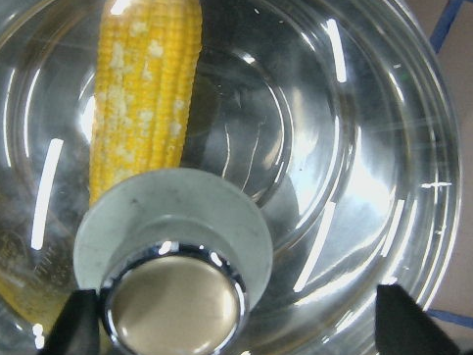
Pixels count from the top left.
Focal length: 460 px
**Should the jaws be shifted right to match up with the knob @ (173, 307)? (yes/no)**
No.

